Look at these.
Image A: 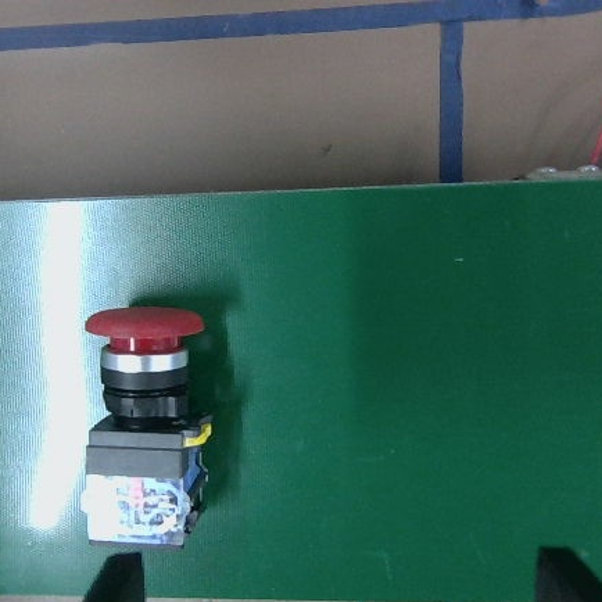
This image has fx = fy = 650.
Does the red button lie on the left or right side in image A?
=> left
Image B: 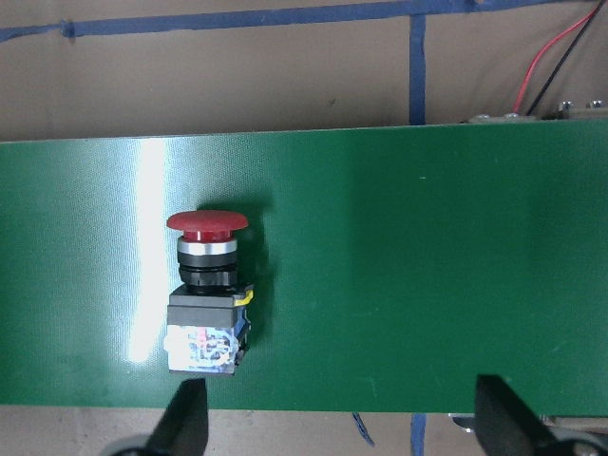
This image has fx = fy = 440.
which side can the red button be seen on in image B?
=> left
